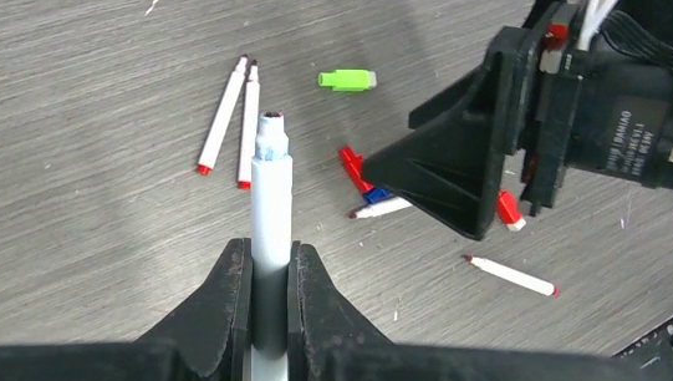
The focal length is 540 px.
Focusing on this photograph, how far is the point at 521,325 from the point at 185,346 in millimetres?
404

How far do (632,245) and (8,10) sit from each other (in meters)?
0.512

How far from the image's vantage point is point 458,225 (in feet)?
0.923

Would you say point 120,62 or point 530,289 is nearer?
point 120,62

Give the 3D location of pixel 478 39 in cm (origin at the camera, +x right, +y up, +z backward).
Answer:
(11.1, 12.0, -44.2)

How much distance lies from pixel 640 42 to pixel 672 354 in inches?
14.15

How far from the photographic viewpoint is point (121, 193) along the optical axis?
0.317m

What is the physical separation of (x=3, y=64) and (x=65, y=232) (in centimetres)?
10.6

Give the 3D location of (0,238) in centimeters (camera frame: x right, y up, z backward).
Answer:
(-19.2, -2.7, -28.7)

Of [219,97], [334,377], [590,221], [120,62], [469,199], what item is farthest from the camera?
[590,221]

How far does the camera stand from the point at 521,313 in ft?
1.433

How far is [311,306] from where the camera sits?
0.096 m

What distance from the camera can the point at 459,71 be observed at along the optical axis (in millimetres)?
431

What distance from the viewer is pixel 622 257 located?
19.15 inches

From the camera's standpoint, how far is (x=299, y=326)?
87 mm

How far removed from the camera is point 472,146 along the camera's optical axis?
0.260 meters

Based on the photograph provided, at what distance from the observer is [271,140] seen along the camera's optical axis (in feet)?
0.353

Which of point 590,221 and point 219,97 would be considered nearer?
point 219,97

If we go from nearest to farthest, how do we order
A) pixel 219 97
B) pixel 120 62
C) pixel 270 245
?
1. pixel 270 245
2. pixel 120 62
3. pixel 219 97

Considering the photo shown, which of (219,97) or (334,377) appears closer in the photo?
(334,377)

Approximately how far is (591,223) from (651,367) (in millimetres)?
136

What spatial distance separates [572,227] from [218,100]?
30.8 centimetres

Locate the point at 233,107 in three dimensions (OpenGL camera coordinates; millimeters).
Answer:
(-68, 54, -346)
